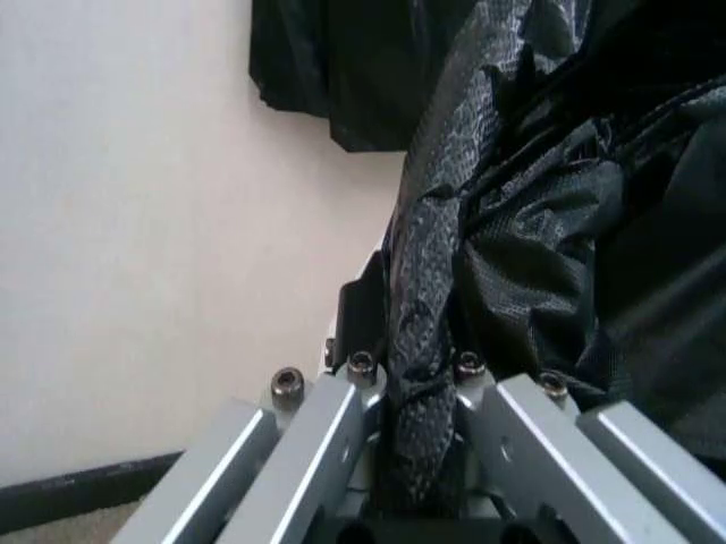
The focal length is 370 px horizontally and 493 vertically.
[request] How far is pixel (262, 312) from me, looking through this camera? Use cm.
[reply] 44.9 cm
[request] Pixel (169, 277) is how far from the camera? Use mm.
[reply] 392 mm
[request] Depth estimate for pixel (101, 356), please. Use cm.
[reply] 40.0 cm
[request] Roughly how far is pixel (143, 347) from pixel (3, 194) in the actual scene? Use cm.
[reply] 16.4 cm
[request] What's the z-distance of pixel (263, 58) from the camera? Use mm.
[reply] 323 mm
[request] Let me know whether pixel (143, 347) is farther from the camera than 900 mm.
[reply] No
